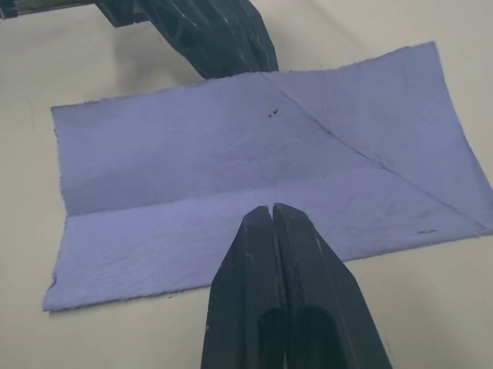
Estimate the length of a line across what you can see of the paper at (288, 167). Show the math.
Physical size ≈ 15.1 cm
Edges: (66, 207), (464, 137)
Apparent size = sqrt((464 - 66)^2 + (207 - 137)^2) = 404 px
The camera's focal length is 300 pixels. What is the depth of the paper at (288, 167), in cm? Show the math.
Distance from the camera = focal length * physical size / apparent size = 300 * 15.1 / 404 = 11.2 cm
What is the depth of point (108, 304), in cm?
9.0
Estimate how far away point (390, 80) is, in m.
0.123
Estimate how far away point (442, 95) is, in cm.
12.4
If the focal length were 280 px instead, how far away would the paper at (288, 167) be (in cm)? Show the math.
Distance from the camera = focal length * physical size / apparent size = 280 * 15.1 / 404 = 10.5 cm
